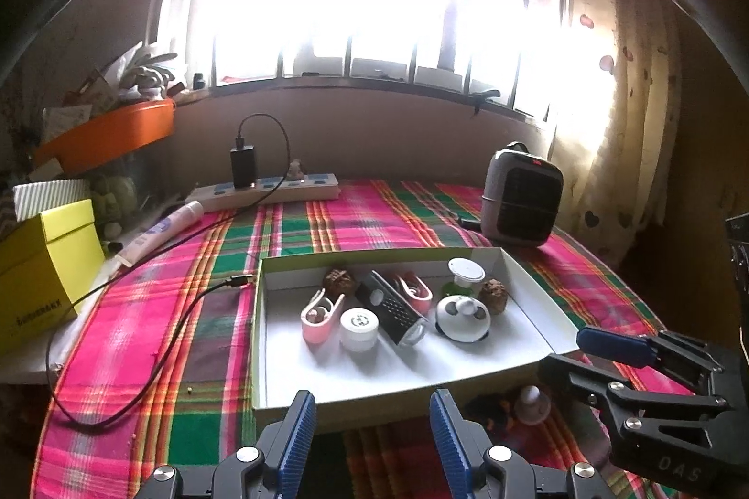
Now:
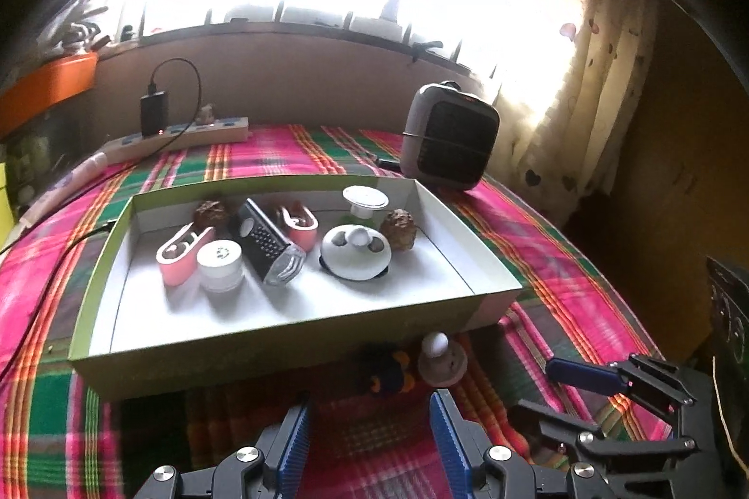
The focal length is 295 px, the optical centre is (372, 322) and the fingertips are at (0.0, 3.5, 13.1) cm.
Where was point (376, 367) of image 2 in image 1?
[490, 412]
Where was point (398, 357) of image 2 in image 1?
[503, 405]
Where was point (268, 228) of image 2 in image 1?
[399, 301]
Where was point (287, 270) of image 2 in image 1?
[414, 336]
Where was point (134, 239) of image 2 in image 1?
[265, 297]
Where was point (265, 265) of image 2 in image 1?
[397, 331]
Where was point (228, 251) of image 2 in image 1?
[367, 319]
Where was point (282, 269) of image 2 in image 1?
[411, 334]
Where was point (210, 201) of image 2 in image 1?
[337, 270]
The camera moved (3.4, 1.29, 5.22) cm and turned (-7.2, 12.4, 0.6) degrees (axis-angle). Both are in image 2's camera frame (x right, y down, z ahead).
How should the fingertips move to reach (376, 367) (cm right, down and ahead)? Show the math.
Same point in image 1: (490, 412)
Lens distortion: too large to triangulate
Depth by eye ≈ 13.3 cm
Right of the camera = (x − centre x) × depth ÷ focal length = (376 − 372) × 13.3 ÷ 295 = 0.2 cm
Down from the camera = (y − centre y) × depth ÷ focal length = (367 − 322) × 13.3 ÷ 295 = 2.0 cm
From the fingertips = (right, down, depth) − fingertips = (0.2, 2.0, 13.3) − (0.0, 3.5, 13.1) = (0.2, -1.5, 0.2) cm
Between the fingers? maybe
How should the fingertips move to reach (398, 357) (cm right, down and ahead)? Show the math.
Same point in image 1: (503, 405)
Lens distortion: too large to triangulate
Depth by eye ≈ 14.2 cm
Right of the camera = (x − centre x) × depth ÷ focal length = (398 − 372) × 14.2 ÷ 295 = 1.3 cm
Down from the camera = (y − centre y) × depth ÷ focal length = (357 − 322) × 14.2 ÷ 295 = 1.7 cm
From the fingertips = (right, down, depth) − fingertips = (1.3, 1.7, 14.2) − (0.0, 3.5, 13.1) = (1.3, -1.8, 1.1) cm
Between the fingers? no
